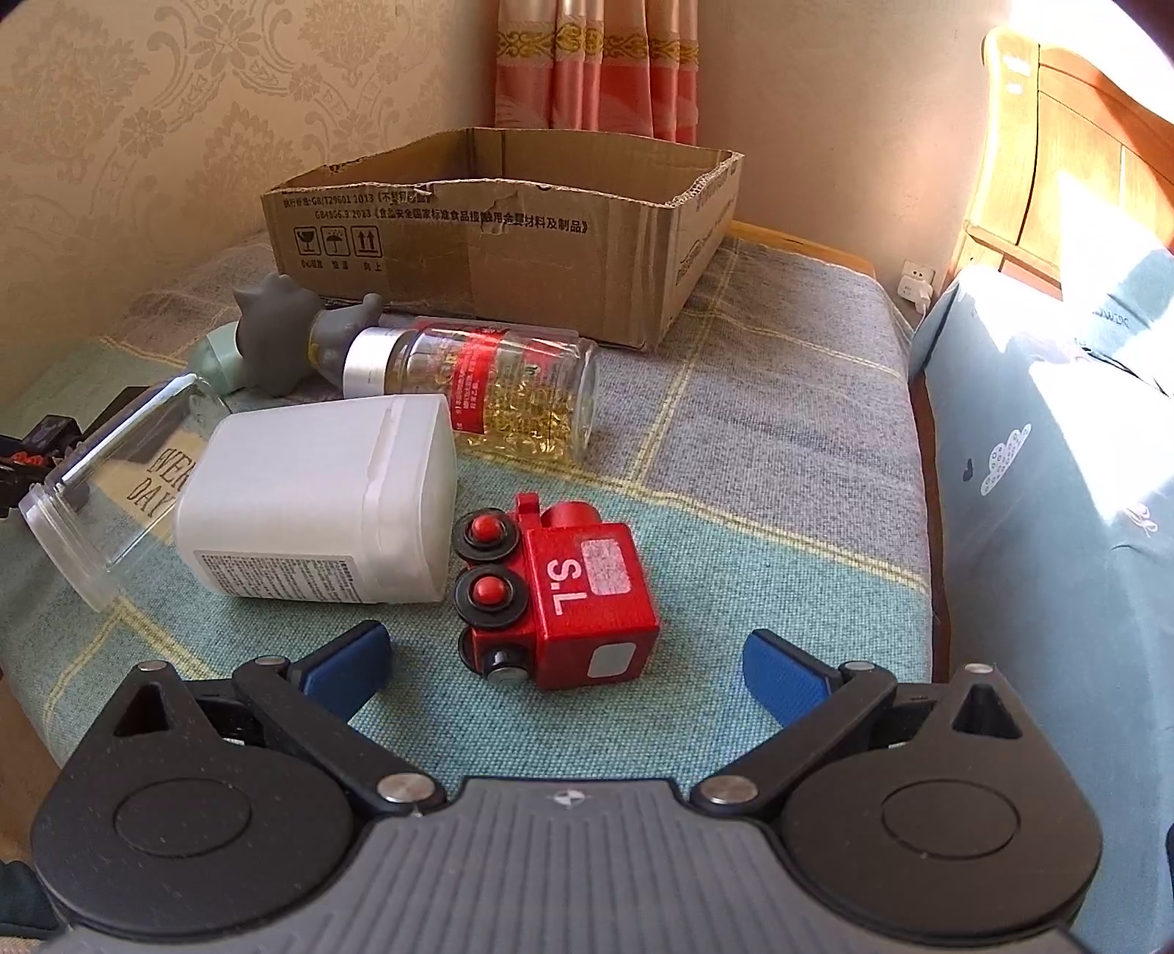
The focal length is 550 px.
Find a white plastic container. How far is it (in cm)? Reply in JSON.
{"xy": [328, 501], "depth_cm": 13.7}
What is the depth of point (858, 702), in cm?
7.3
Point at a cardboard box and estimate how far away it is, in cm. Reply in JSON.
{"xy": [593, 233], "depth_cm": 21.9}
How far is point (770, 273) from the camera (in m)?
0.354
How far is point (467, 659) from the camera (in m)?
0.145
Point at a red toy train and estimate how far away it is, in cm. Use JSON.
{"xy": [552, 597], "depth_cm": 13.3}
